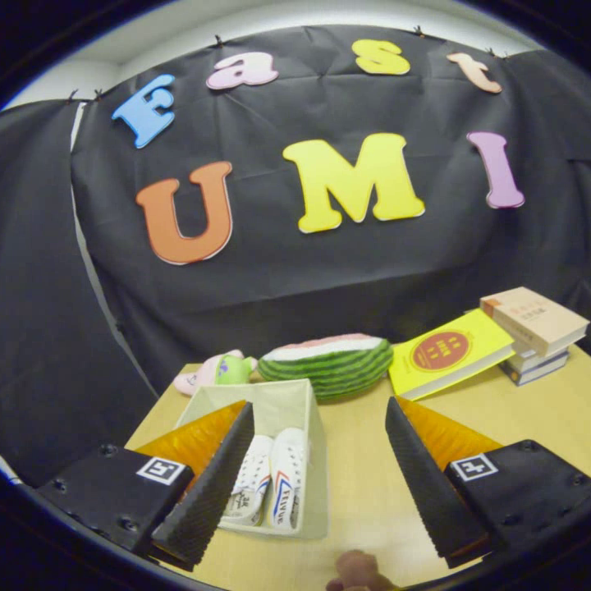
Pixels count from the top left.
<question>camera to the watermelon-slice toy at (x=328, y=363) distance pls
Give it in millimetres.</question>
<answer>480mm</answer>
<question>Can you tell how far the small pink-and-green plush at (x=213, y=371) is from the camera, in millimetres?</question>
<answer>522mm</answer>
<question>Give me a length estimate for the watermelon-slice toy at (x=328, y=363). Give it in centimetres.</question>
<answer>26.8cm</answer>
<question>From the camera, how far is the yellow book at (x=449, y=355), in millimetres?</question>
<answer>489mm</answer>
